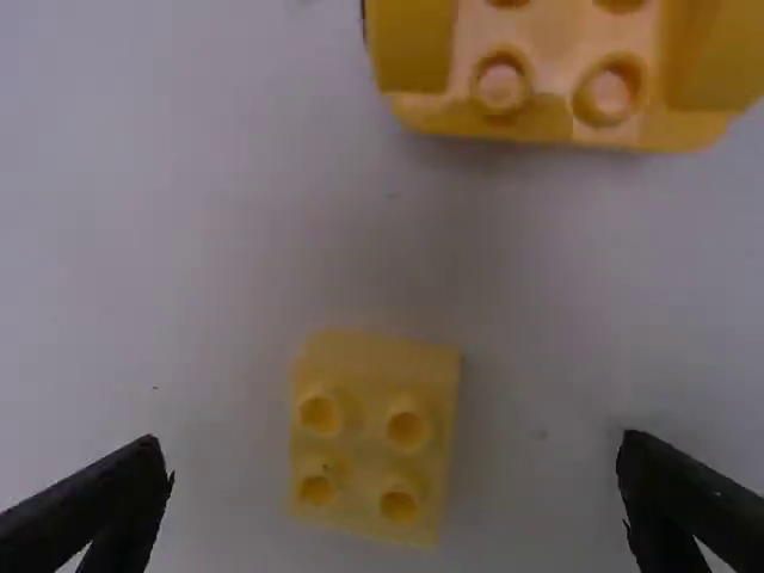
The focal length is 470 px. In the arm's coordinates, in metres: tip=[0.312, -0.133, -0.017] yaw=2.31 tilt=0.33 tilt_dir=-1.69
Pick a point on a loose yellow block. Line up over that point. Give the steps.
Loose yellow block: at (376, 461)
Spot straight below the gripper: (394, 460)
Error right in the picture ~ -0.002 m
Error up in the picture ~ 0.003 m
Picture right, in the arm's axes = (cos(yaw), sin(yaw)) = (cos(2.31), sin(2.31)) = (-0.674, 0.739)
Picture up, in the arm's axes = (-sin(yaw), cos(yaw)) = (-0.739, -0.674)
Move = error right * picture right + error up * picture up = -0.002 * (-0.674, 0.739) + 0.003 * (-0.739, -0.674) = (-0.001, -0.004) m
Goal = tip + move = (0.312, -0.133) + (-0.001, -0.004) = (0.311, -0.137) m
Distance to move = sqrt((-0.001)**2 + (-0.004)**2) = 0.004 m
Lined up before moving (within 0.02 m)? 0.004 < 0.02, so yes
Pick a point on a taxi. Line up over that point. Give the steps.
Taxi: at (550, 118)
Spot straight below the gripper: (394, 460)
Error right in the picture ~ 0.026 m
Error up in the picture ~ 0.064 m
Picture right, in the arm's axes = (cos(yaw), sin(yaw)) = (cos(2.31), sin(2.31)) = (-0.674, 0.739)
Picture up, in the arm's axes = (-sin(yaw), cos(yaw)) = (-0.739, -0.674)
Move = error right * picture right + error up * picture up = 0.026 * (-0.674, 0.739) + 0.064 * (-0.739, -0.674) = (-0.065, -0.024) m
Goal = tip + move = (0.312, -0.133) + (-0.065, -0.024) = (0.247, -0.157) m
Distance to move = sqrt((-0.065)**2 + (-0.024)**2) = 0.069 m
Lined up before moving (within 0.02 m)? 0.069 >= 0.02, so no
